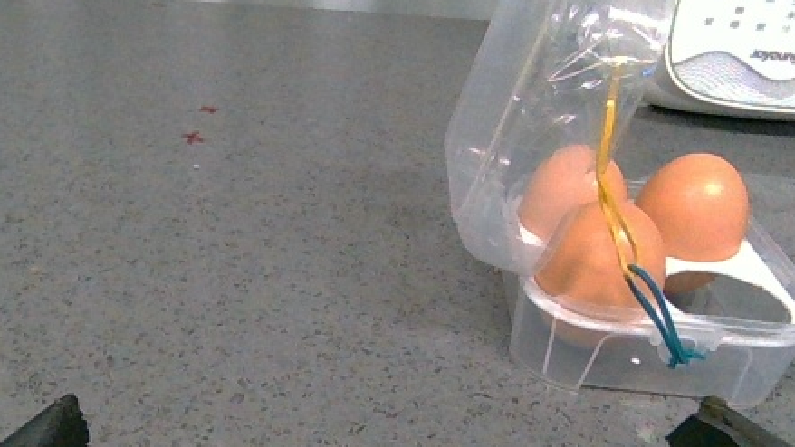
The Euclidean distance from the gripper fingertips to the egg @ [692, 198] is 22.6cm.
